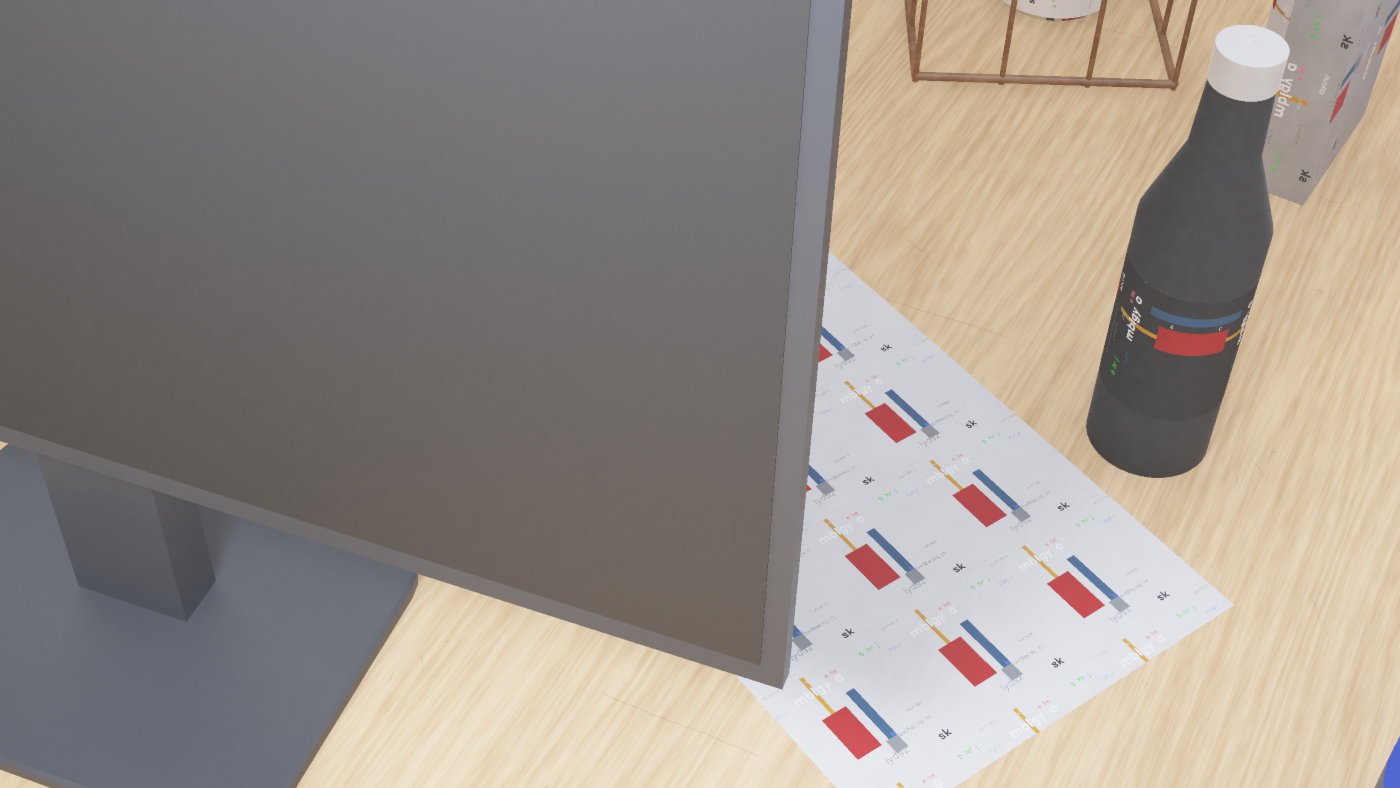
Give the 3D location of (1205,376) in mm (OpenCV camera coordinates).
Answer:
(232, -8, 895)

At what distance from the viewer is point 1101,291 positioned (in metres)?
1.036

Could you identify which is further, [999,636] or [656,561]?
[999,636]

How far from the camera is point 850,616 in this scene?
87.8 centimetres

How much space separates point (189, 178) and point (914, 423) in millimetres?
433

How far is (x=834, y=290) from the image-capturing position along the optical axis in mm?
1031

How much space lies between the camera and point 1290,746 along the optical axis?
0.834 meters

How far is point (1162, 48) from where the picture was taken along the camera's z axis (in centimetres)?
118.5

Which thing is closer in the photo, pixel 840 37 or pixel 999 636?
pixel 840 37

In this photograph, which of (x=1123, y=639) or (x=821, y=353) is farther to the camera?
(x=821, y=353)

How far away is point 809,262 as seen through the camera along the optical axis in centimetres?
56.6

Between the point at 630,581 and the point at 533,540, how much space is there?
0.038 metres

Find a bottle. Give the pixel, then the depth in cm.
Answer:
(1191, 271), 84.9 cm

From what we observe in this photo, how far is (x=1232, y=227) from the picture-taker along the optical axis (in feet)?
2.746

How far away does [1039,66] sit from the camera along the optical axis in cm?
117.7

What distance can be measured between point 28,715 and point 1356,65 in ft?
2.440

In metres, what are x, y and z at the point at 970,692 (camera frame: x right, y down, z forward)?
(0.118, 0.130, 0.850)
